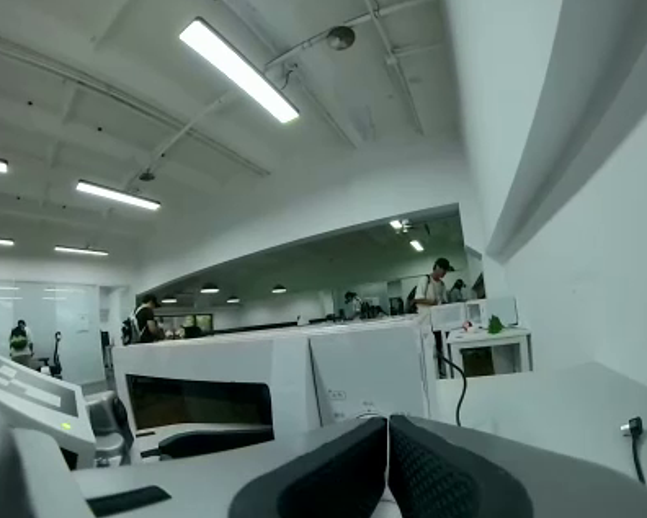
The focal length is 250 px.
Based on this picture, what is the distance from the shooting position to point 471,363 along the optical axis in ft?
8.253

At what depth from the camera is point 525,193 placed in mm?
880

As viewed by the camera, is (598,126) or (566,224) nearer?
(598,126)

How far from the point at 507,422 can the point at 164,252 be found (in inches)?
249.26

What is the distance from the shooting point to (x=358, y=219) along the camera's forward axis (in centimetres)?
297.1

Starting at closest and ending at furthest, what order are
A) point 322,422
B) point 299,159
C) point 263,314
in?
point 322,422 < point 299,159 < point 263,314

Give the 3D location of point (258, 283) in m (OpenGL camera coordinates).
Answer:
(-1.277, -0.462, -4.985)

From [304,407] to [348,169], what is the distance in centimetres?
325.5

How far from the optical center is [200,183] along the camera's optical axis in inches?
161.91

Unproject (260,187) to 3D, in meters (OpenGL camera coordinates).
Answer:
(-0.987, 1.109, -3.937)

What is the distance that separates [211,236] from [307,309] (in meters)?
2.163

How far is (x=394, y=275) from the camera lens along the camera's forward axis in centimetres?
448.9

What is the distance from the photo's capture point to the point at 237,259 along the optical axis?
4010 mm

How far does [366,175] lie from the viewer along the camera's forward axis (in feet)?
9.831

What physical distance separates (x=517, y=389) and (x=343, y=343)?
665 mm

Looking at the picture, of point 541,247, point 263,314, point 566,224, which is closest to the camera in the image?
point 566,224

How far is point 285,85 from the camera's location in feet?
7.059

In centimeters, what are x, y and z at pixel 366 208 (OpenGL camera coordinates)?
(49.7, 61.1, -293.4)

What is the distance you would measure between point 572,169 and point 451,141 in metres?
2.301

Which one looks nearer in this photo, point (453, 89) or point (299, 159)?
point (453, 89)

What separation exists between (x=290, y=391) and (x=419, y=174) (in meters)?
2.910

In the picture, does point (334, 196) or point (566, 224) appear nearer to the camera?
point (566, 224)

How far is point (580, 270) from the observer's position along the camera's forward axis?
55.9 cm
